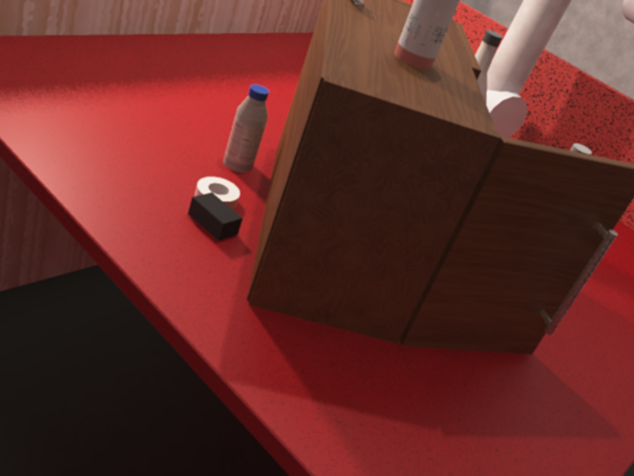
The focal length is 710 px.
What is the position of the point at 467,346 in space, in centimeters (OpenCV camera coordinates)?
(20.4, 14.6, 95.6)

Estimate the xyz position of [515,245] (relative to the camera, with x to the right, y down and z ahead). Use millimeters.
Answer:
(242, 9, 859)

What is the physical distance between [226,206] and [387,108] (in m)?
0.345

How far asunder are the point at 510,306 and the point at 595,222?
0.505 feet

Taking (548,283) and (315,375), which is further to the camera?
(548,283)

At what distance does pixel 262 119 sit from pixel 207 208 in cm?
20.0

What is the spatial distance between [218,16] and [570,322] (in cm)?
101.4

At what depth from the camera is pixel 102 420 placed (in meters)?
1.450

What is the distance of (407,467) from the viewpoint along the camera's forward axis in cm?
76.8

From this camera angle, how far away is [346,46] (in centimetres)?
84.9

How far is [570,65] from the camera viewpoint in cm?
149.3

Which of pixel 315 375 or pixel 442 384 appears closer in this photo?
pixel 315 375

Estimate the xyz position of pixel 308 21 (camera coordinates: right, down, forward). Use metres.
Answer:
(-0.020, -0.551, 1.819)

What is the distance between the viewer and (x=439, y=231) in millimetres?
833

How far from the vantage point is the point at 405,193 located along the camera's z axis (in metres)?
0.806

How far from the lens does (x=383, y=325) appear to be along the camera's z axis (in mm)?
915

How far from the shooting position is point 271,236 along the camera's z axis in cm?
85.3

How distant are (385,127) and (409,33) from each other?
162 mm

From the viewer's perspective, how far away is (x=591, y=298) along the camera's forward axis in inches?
46.60

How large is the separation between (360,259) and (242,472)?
766 millimetres
